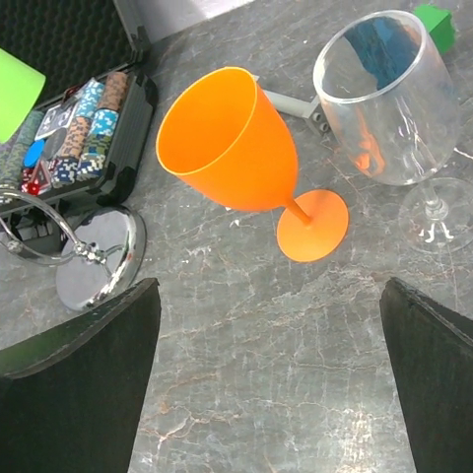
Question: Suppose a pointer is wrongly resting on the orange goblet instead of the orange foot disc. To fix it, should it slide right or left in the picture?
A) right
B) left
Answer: A)

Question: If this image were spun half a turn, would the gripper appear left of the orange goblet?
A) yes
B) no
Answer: A)

